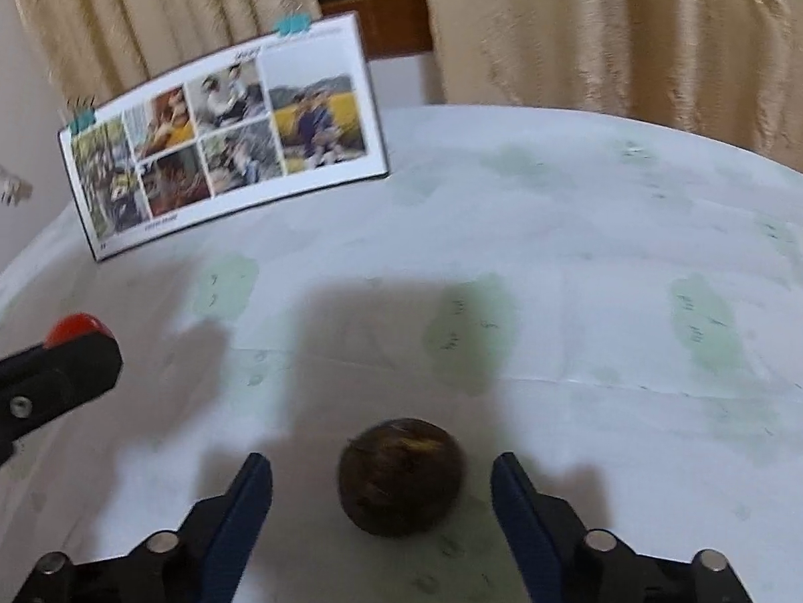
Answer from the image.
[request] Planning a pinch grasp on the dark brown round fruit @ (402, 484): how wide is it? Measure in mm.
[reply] 40 millimetres.
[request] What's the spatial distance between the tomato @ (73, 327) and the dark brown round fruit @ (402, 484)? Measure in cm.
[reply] 11.1 centimetres.
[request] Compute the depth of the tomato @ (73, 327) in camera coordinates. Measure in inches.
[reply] 4.0 inches.
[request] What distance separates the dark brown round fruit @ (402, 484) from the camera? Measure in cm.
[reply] 11.4 centimetres.
